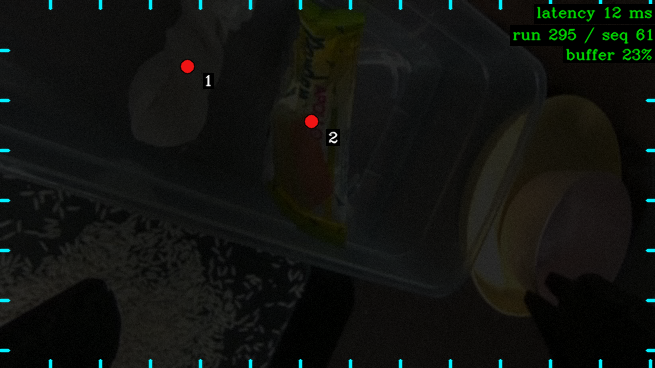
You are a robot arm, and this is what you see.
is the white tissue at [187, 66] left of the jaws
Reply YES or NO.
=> YES.
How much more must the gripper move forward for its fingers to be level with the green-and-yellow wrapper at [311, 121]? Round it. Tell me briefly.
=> It's 6 in.
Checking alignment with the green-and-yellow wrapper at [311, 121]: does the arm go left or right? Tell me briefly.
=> Left, no doubt.
